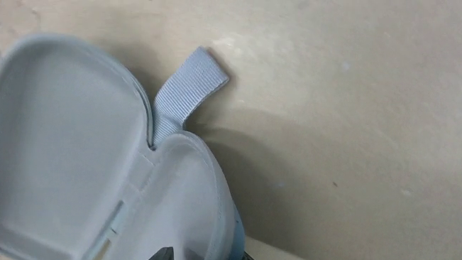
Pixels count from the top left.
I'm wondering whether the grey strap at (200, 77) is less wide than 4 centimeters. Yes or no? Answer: Yes
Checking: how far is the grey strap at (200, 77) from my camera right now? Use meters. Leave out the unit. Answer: 0.14
